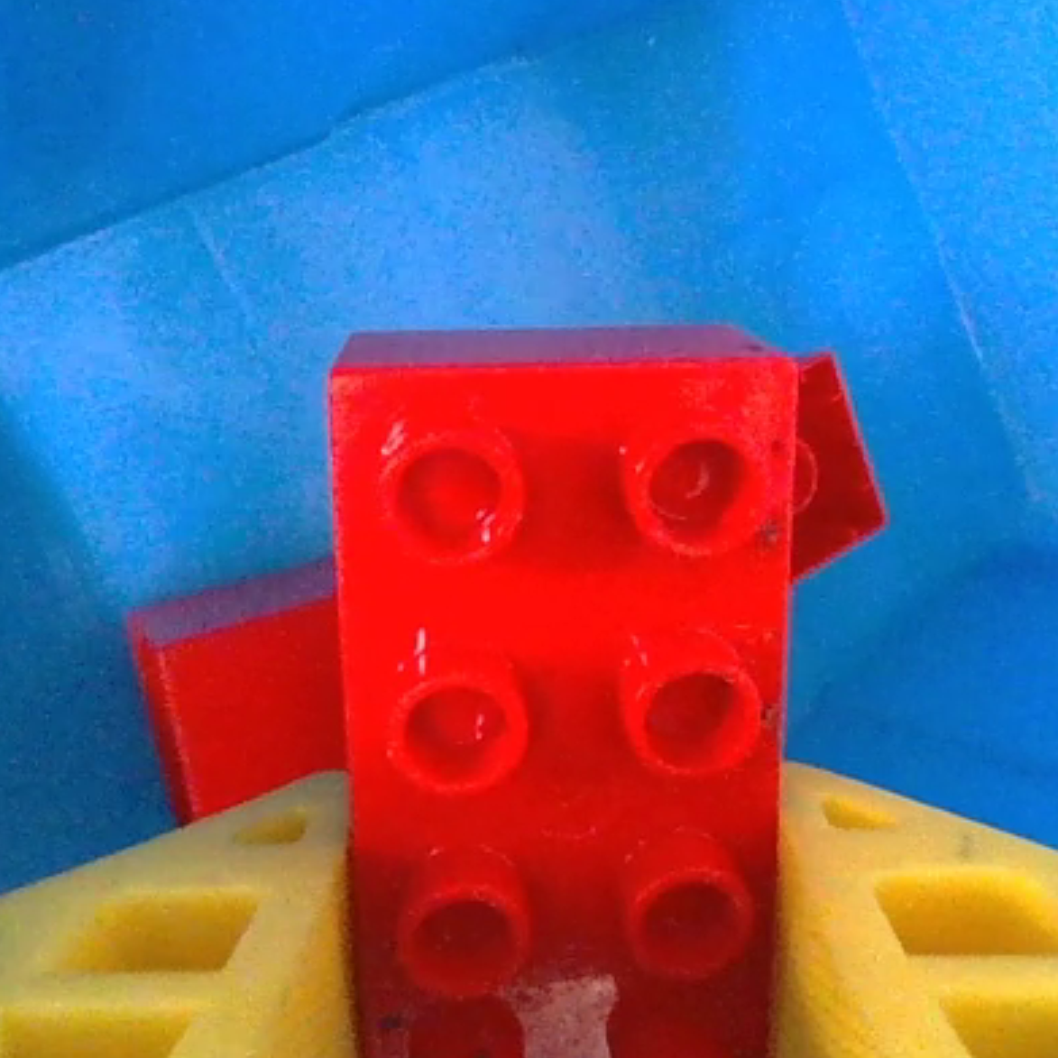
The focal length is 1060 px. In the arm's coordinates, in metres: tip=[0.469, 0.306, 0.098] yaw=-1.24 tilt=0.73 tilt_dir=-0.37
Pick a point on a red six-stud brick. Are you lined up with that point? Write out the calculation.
Red six-stud brick: at (564, 612)
Going straight down, the gripper lands at: (564, 823)
Gap right in the image ≈ -0.012 m
Gap up in the image ≈ 0.021 m
Image right, in the arm's axes = (cos(yaw), sin(yaw)) = (cos(-1.24), sin(-1.24)) = (0.325, -0.946)
Image up, in the arm's axes = (-sin(yaw), cos(yaw)) = (0.946, 0.325)
Move = gap right × image right + gap up × image up = -0.012 × (0.325, -0.946) + 0.021 × (0.946, 0.325) = (0.016, 0.018) m
Target = tip + move = (0.469, 0.306) + (0.016, 0.018) = (0.485, 0.324) m
Distance to move = √(0.016² + 0.018²) = 0.024 m
Lined up (within 0.02 m)? 0.024 ≥ 0.02, so no
